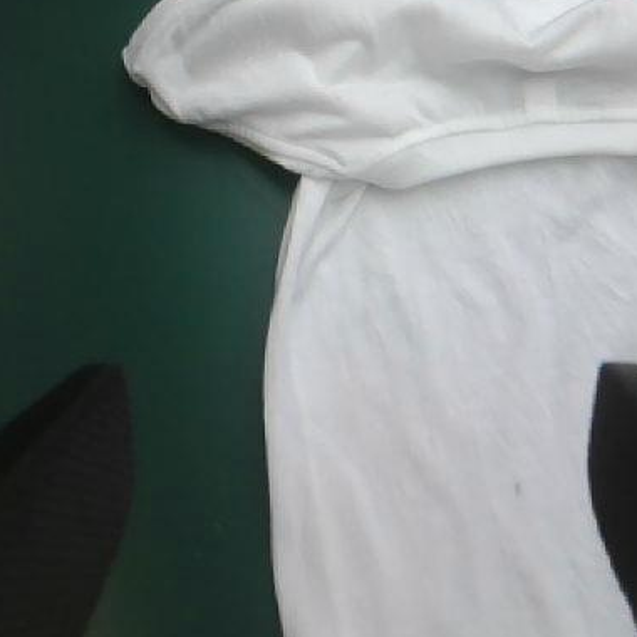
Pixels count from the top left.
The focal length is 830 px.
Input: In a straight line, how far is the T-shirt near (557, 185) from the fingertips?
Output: 29.7 cm
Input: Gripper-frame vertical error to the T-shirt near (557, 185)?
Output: 6.1 cm down
